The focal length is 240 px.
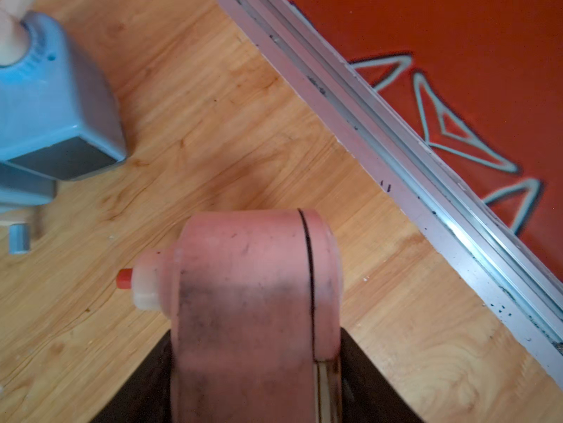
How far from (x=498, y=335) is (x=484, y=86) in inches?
6.74

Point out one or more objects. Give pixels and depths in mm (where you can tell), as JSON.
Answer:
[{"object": "aluminium frame rail", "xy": [437, 204]}, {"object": "pink sharpener", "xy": [248, 278], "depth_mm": 71}]

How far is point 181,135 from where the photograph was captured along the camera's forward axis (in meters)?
0.189

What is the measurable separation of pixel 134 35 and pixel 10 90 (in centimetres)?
11.8

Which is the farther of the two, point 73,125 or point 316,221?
point 73,125

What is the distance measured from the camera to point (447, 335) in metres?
0.185

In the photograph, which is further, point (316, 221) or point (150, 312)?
point (150, 312)

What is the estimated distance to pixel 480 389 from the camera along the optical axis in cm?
18.1

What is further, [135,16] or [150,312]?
[135,16]

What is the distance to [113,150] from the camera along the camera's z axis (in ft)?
0.506

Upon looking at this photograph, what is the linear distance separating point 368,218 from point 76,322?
0.234 m

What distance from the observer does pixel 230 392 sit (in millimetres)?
66

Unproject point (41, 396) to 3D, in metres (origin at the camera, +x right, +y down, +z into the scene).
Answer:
(-0.172, 0.124, 0.154)

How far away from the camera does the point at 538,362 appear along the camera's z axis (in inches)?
7.38

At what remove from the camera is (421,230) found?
194mm

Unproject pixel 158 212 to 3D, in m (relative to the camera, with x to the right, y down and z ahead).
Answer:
(-0.099, 0.001, 0.179)

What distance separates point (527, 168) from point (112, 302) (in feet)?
1.098

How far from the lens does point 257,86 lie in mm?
201
